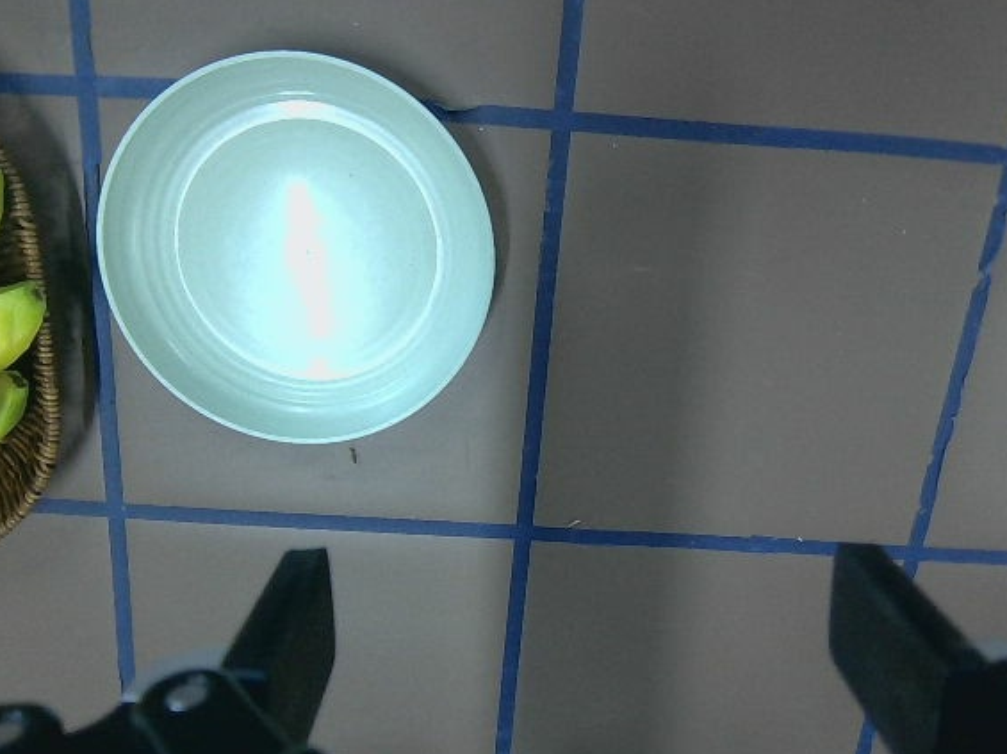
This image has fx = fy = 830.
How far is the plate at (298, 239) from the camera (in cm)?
41.0
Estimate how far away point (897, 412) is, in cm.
47.9
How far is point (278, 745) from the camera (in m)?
0.083
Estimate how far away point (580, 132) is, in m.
0.426
